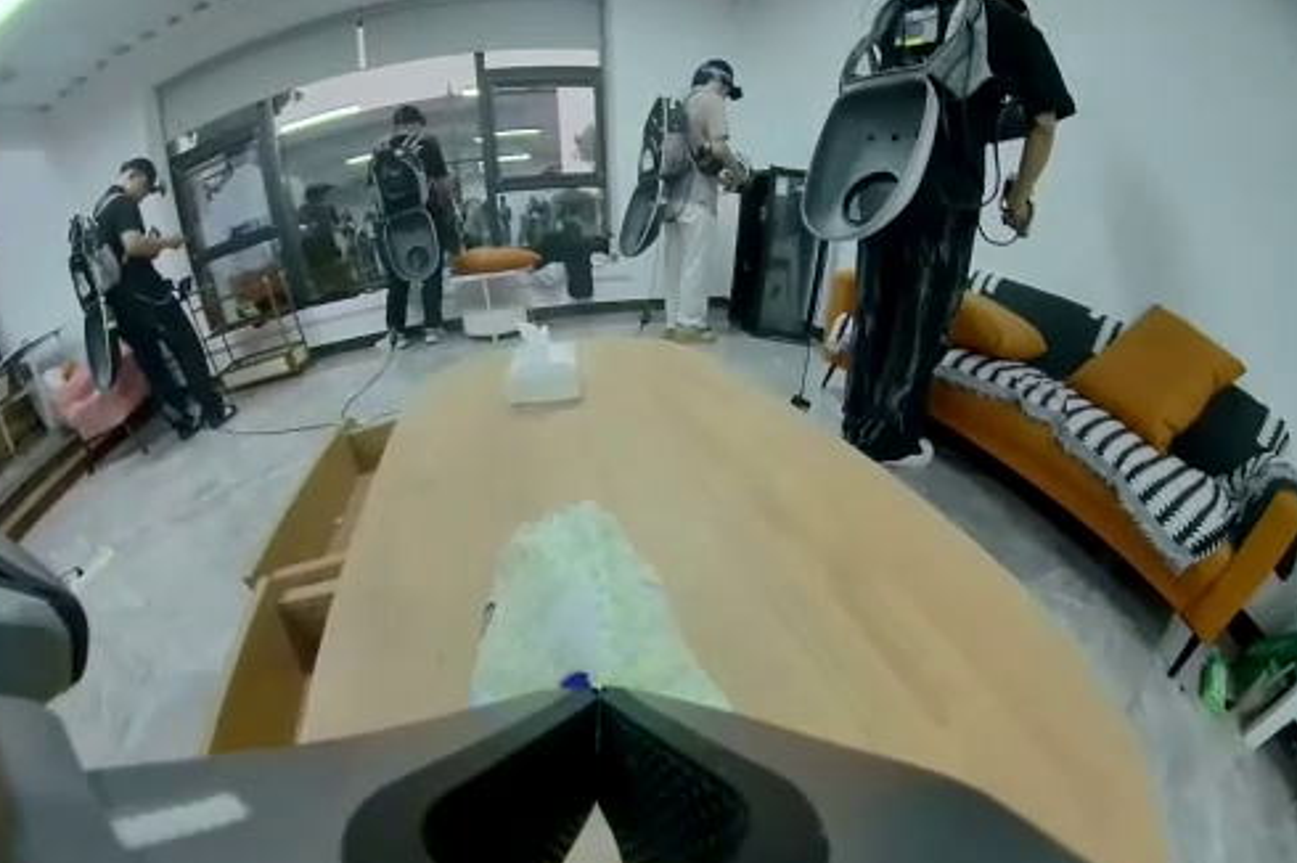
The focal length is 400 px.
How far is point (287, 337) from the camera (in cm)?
239.8
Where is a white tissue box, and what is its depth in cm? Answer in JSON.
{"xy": [541, 374], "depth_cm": 47.0}
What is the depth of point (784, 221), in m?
1.91
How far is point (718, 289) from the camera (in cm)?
273.9
